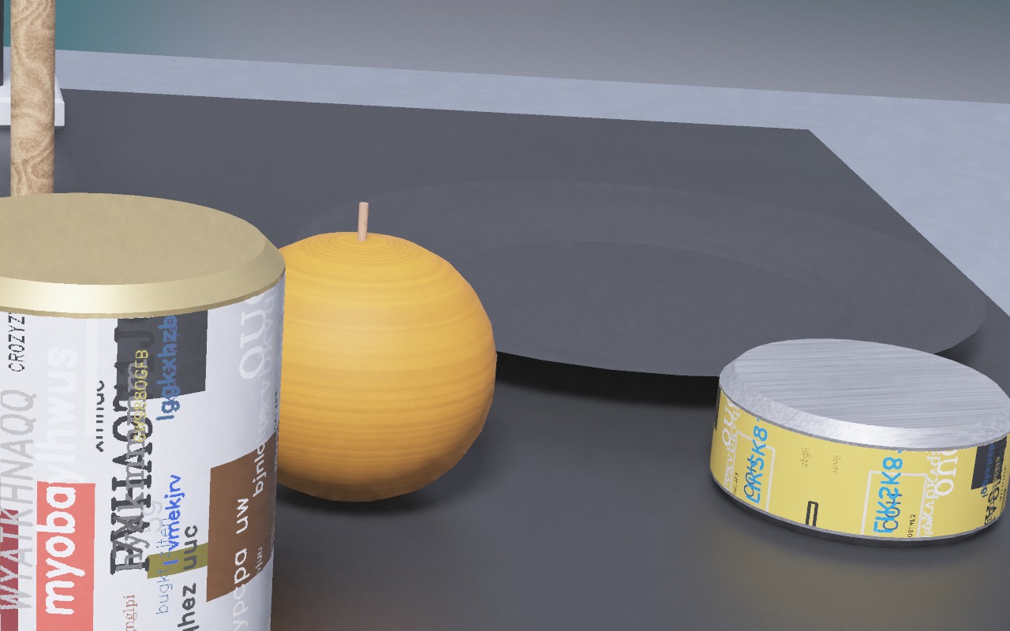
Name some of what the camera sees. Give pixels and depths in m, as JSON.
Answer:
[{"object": "plate", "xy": [668, 272], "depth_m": 0.790}]

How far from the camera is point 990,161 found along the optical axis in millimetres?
4472

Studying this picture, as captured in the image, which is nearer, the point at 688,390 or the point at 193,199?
the point at 688,390

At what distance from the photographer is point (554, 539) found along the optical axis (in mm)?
543

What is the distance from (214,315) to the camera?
14.51 inches

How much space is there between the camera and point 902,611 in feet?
1.692

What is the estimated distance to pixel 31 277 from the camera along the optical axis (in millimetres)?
361

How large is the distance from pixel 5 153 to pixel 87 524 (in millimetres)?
575

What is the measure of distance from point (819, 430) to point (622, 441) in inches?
3.46

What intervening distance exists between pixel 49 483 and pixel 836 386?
10.71 inches

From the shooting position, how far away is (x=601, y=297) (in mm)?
750

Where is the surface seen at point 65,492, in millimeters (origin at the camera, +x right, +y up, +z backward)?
(-79, -32, -366)

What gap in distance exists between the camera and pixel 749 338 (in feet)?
2.346

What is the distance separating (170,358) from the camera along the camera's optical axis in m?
0.365

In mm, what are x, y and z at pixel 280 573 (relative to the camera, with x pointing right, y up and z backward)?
(-56, -65, -510)

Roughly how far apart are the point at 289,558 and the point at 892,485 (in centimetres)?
16.2

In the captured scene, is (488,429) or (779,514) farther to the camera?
(488,429)

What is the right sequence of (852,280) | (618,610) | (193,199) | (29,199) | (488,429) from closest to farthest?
(29,199) < (618,610) < (488,429) < (852,280) < (193,199)
